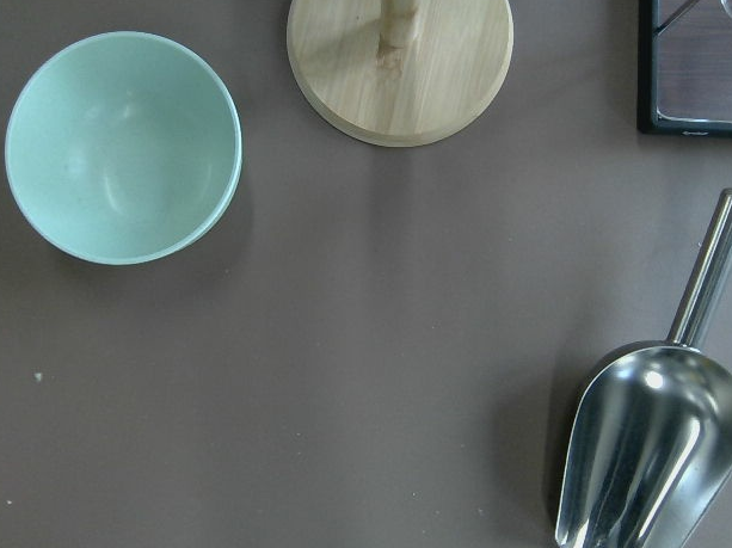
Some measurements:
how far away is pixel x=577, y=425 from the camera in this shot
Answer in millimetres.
approx. 336 mm
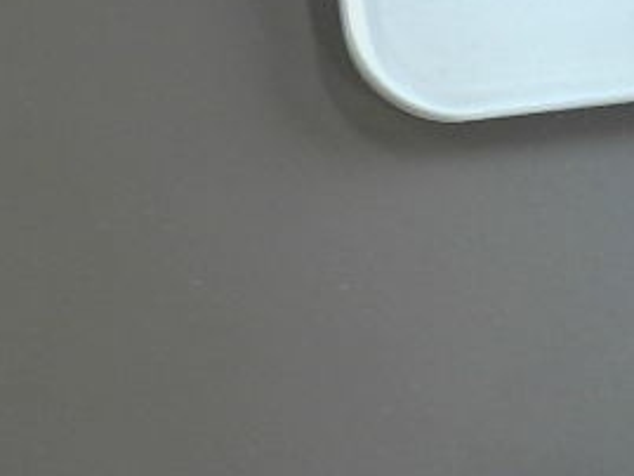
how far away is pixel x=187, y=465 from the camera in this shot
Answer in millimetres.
approx. 314 mm
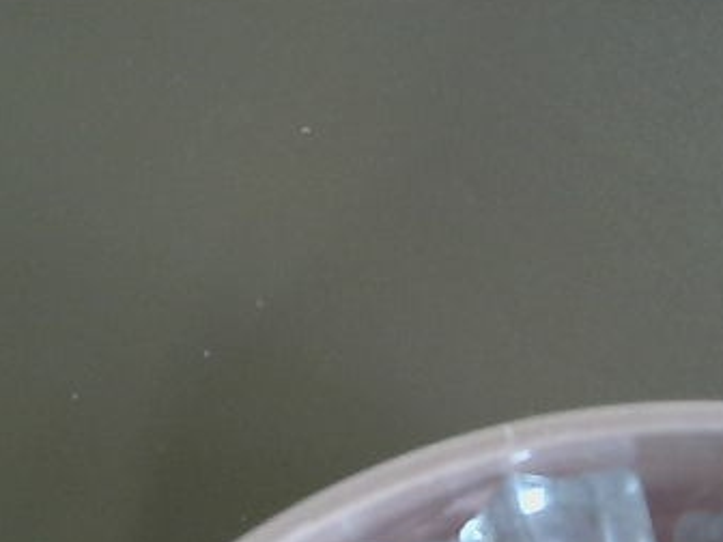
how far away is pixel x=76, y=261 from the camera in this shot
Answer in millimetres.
approx. 226 mm
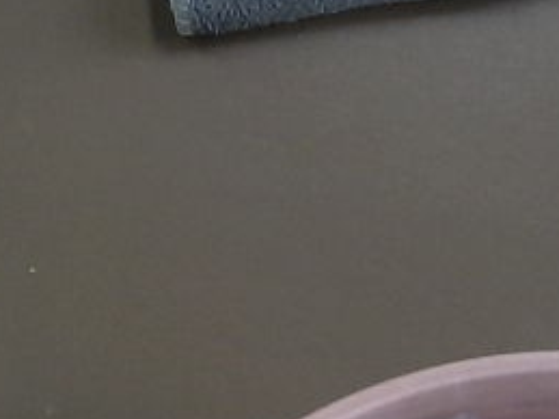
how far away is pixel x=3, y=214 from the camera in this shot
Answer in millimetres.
approx. 286 mm
